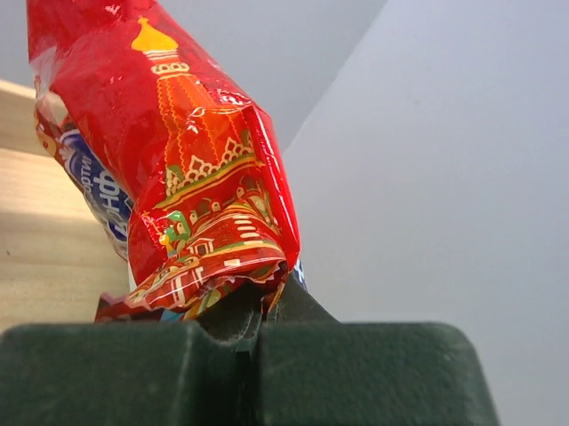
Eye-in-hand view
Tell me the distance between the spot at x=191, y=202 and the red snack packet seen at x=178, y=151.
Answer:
16 millimeters
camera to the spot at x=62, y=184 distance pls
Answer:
286 millimeters
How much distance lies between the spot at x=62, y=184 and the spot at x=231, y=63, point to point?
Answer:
250 millimeters
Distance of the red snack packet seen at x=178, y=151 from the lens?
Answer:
102 millimeters
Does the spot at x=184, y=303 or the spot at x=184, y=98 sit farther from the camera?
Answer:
the spot at x=184, y=98
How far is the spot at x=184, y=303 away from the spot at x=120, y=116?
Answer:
69 millimeters
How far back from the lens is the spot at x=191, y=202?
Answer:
103 millimeters
